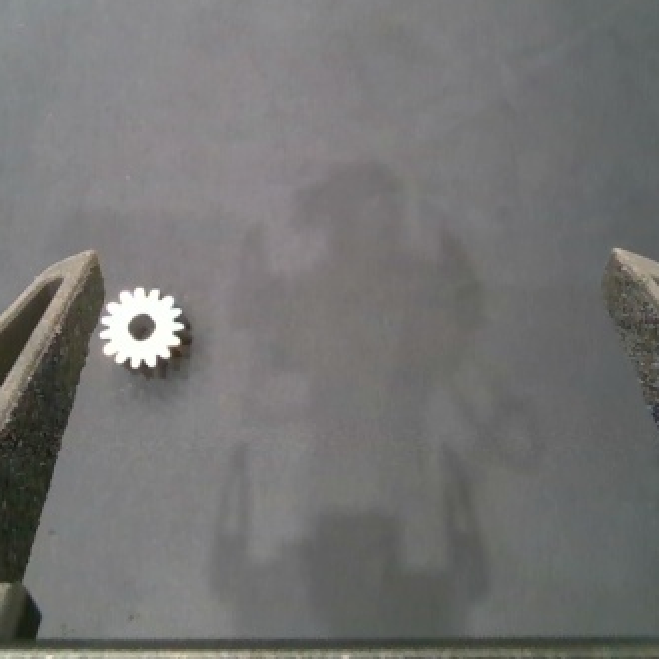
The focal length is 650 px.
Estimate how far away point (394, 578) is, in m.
0.315
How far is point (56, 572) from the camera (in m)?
0.320
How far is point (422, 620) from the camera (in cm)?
30.9
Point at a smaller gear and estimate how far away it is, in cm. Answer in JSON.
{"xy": [144, 328], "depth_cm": 34.3}
